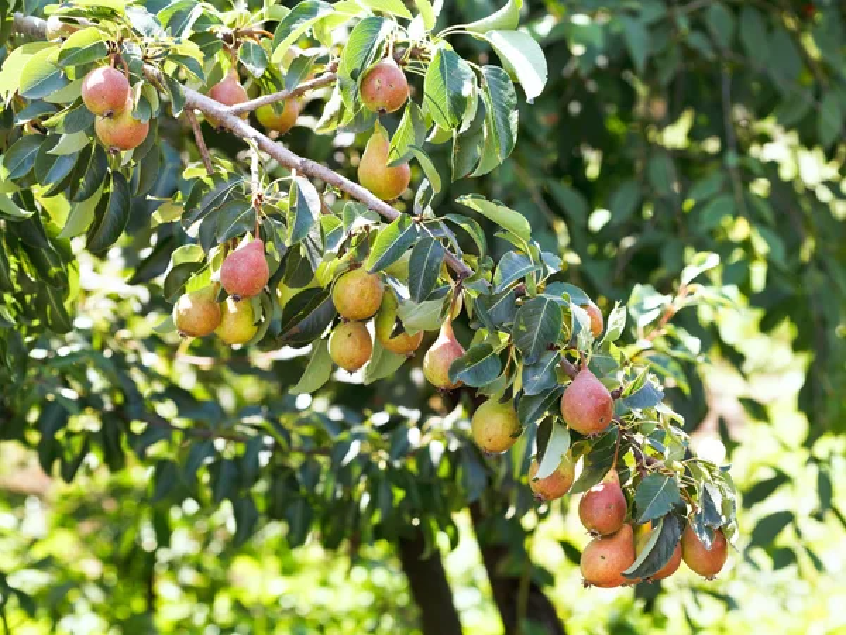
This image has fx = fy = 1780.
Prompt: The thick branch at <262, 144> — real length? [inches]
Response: 21.8 inches.

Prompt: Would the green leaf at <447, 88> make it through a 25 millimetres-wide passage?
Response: Nope.

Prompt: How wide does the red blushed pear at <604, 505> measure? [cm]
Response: 4.6 centimetres.

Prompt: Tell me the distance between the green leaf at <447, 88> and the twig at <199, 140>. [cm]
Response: 31.8 centimetres.

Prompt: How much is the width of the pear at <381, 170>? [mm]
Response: 55 millimetres.

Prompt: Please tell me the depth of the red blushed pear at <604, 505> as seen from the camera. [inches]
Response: 70.7 inches.

